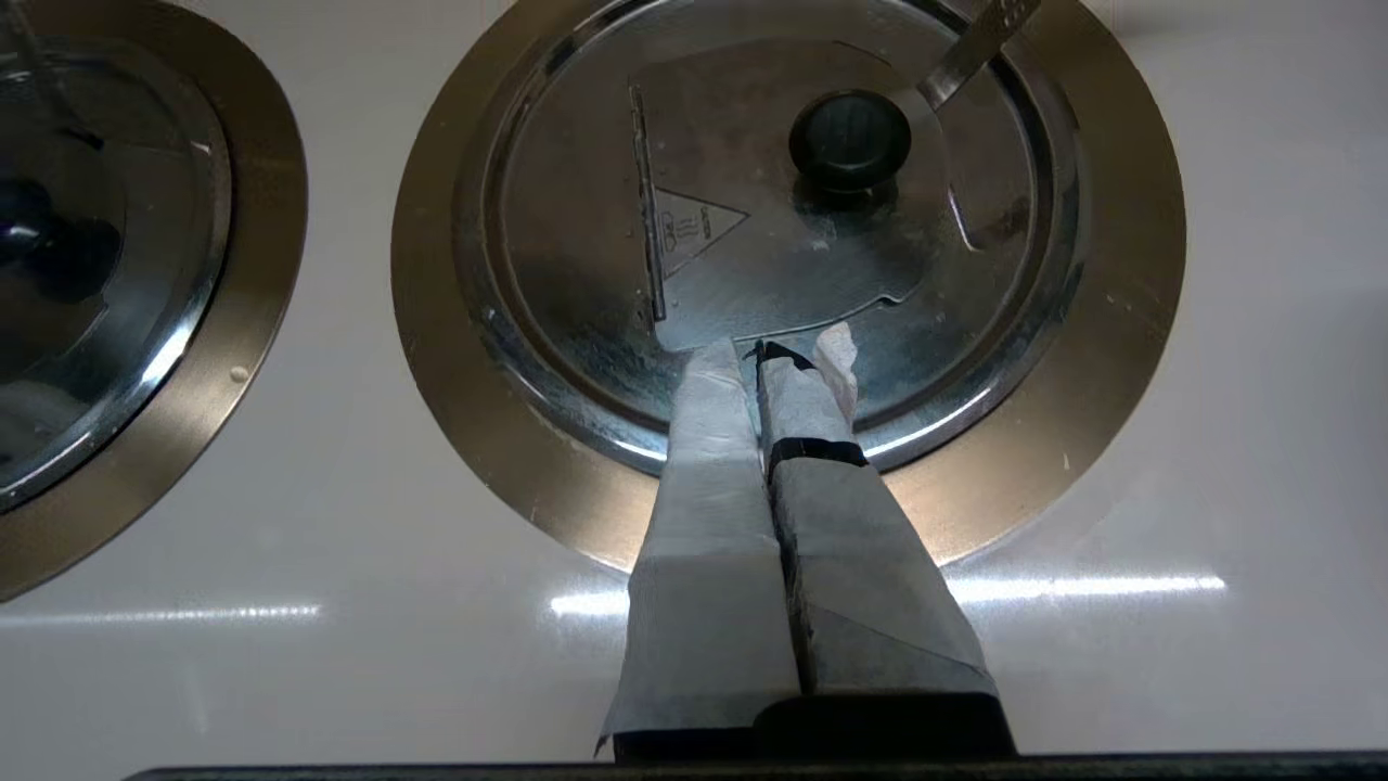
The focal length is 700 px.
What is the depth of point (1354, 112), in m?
0.259
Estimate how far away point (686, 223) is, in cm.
26.9
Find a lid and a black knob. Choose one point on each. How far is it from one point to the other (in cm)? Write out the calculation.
Lid: pixel (113, 188), depth ≈ 29.8 cm
Black knob: pixel (850, 133), depth ≈ 25.1 cm
Difference across the image ≈ 30.7 cm
Depth difference = 29.8 - 25.1 = 4.7 cm
Straight-line distance = sqrt(difference across the image^2 + depth difference^2) = sqrt(30.7^2 + 4.7^2) = 31.1 cm
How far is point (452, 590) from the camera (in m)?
0.241
